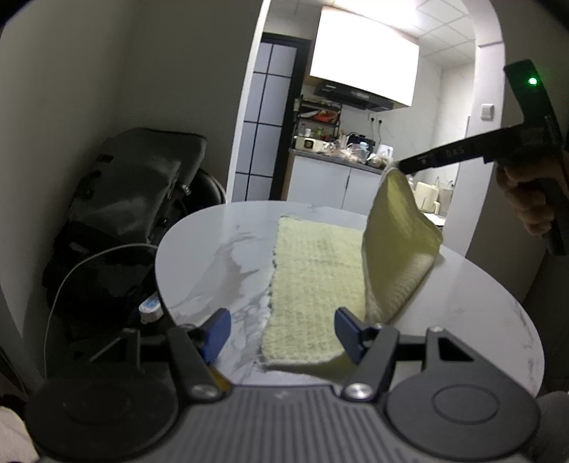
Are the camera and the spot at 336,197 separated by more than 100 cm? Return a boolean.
true
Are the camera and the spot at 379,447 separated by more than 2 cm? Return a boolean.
true
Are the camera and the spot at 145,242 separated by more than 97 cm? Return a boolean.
false
